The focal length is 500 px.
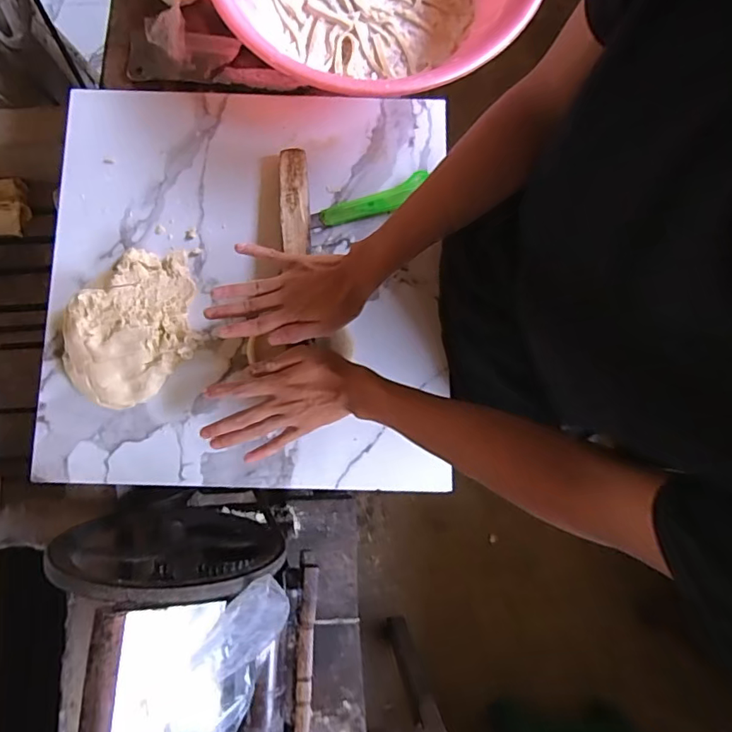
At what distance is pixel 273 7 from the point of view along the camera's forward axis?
2.015ft

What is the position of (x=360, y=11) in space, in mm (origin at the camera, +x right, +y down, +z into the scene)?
(-8, -489, 624)

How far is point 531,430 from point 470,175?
224mm

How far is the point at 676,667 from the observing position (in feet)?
4.776

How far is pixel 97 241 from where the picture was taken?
22.95 inches

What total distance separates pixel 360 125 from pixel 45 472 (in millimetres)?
578

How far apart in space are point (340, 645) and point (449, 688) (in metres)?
0.687

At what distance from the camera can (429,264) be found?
623 millimetres

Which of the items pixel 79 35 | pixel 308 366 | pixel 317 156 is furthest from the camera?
pixel 79 35

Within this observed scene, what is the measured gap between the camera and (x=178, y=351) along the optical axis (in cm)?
56.8

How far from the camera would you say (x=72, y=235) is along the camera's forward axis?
58.1cm

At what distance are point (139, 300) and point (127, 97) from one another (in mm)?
280

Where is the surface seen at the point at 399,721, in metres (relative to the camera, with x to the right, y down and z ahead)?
(0.060, 0.817, 1.375)

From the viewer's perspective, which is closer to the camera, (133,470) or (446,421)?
(446,421)

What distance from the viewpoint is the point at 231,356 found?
60.3cm

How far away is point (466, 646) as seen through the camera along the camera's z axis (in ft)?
4.746

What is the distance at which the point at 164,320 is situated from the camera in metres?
0.568

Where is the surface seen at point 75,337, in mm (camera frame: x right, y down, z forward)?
(-333, -34, 539)

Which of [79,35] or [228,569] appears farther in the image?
[79,35]

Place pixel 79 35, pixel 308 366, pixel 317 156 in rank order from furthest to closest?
1. pixel 79 35
2. pixel 317 156
3. pixel 308 366

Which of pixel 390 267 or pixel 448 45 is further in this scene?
pixel 448 45

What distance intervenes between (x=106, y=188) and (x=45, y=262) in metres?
0.475

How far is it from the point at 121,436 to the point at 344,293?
0.319 m
